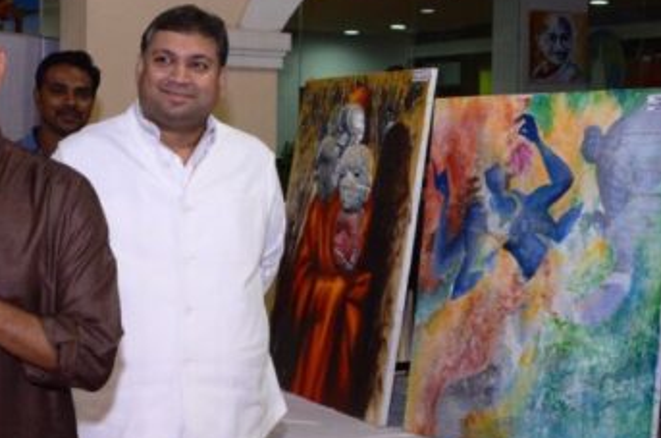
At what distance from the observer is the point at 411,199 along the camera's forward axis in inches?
142

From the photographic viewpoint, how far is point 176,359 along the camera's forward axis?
8.86 ft

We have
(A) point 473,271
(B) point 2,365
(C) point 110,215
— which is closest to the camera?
(B) point 2,365

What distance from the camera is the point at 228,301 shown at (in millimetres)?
2765

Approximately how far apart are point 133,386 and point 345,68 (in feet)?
18.5

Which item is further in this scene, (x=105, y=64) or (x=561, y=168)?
(x=105, y=64)

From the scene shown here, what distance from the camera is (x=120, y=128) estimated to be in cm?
280

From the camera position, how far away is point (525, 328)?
123 inches

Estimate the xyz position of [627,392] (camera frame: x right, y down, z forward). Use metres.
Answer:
(0.62, 0.36, 2.81)

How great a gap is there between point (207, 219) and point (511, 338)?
2.73 ft

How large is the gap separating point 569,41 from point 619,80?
1.45 ft

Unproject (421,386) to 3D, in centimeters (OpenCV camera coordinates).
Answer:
(23, 43, 348)

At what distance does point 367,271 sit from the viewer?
3749mm

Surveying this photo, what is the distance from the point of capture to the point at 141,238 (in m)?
2.71

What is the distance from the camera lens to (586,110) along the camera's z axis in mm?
3057

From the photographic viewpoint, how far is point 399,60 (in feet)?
27.7

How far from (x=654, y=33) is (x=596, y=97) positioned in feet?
21.3

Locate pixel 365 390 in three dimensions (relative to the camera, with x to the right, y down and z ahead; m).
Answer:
(0.09, 0.47, 3.69)

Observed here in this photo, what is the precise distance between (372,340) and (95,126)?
115 cm

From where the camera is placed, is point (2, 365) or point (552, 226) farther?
point (552, 226)

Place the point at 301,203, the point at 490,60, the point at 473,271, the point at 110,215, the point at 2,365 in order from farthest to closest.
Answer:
1. the point at 490,60
2. the point at 301,203
3. the point at 473,271
4. the point at 110,215
5. the point at 2,365

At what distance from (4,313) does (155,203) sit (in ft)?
2.26
